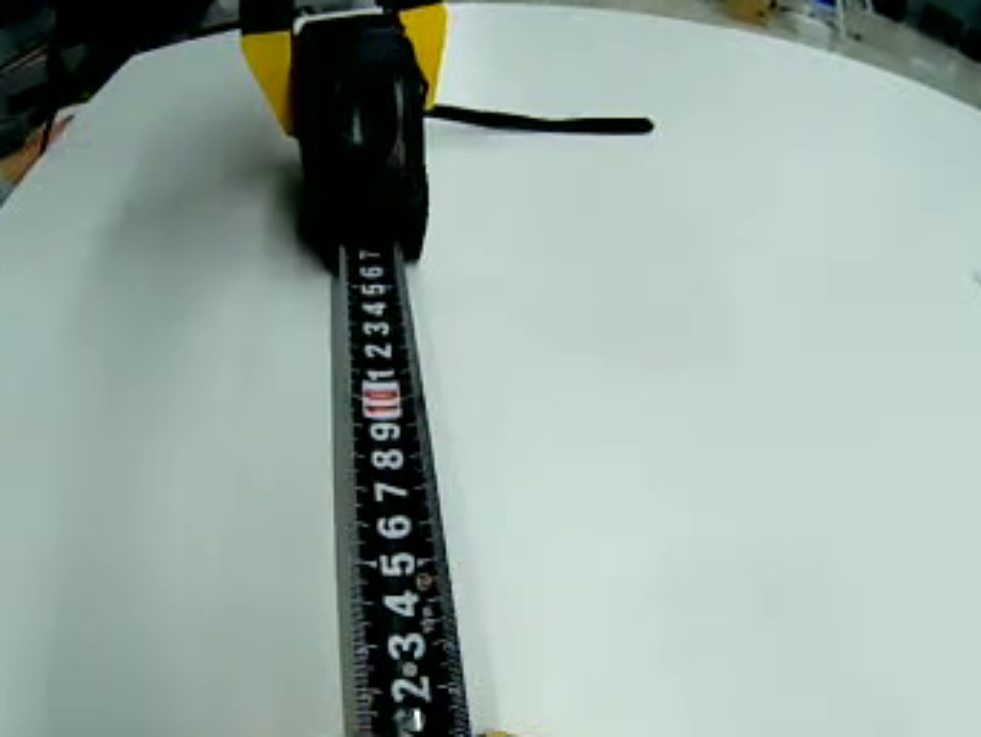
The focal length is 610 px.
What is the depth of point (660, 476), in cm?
17.0
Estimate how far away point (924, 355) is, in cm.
20.1
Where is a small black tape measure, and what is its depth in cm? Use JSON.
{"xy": [409, 721], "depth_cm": 11.9}
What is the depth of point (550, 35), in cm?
42.0
